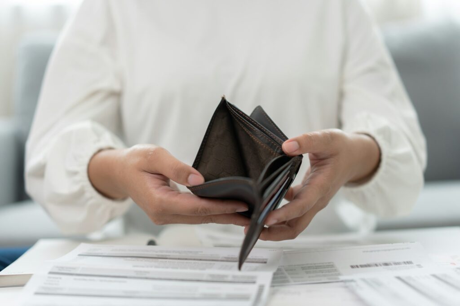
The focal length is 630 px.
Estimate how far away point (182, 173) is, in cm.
57.1
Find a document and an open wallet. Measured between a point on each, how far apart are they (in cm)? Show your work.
Document: pixel (174, 256), depth ≈ 59.4 cm
Open wallet: pixel (245, 165), depth ≈ 59.9 cm
Offset in the image plane ≈ 10.8 cm
Depth offset = 59.9 - 59.4 = 0.5 cm
Total distance = √(offset in the image plane² + depth offset²) = √(10.8² + 0.5²) = 10.8 cm
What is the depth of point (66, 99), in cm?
84.1
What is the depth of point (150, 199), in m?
0.611
